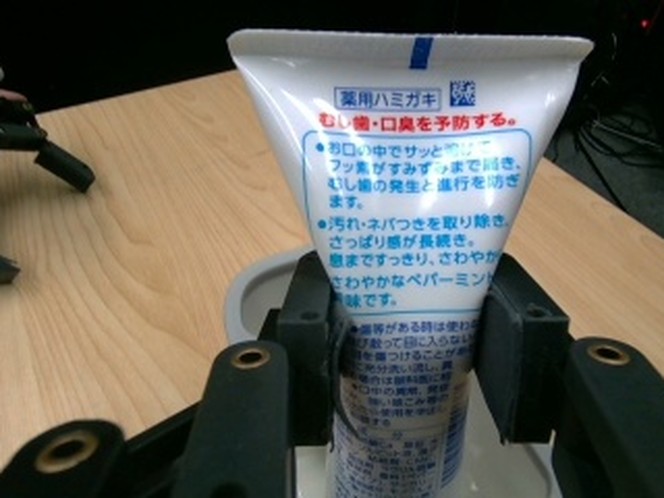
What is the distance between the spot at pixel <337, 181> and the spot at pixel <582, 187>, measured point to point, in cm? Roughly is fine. 39 cm
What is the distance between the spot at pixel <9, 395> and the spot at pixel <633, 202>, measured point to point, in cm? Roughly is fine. 172 cm
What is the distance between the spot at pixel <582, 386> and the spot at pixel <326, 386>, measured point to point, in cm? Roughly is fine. 4 cm
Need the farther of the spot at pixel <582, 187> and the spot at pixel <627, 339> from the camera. the spot at pixel <582, 187>
